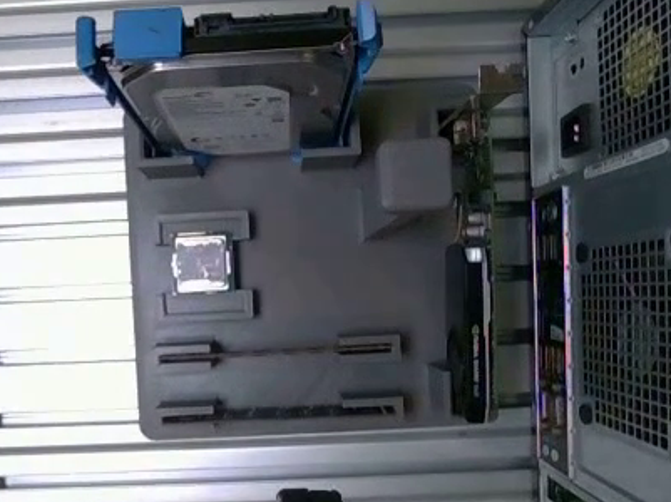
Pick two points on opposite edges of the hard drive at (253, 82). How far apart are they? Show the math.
True span ≈ 11.1 cm
Edges: (102, 87), (363, 79)
Apparent span = √((363 - 102)² + (87 - 79)²) = 261 px
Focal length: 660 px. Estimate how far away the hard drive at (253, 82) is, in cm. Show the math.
Depth = focal length × true span / apparent span = 660 × 11.1 / 261 = 28.1 cm
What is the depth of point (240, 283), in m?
0.402
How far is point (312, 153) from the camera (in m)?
0.365
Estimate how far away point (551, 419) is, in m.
0.375
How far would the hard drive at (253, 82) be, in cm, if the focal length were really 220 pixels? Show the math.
Depth = focal length × true span / apparent span = 220 × 11.1 / 261 = 9.4 cm
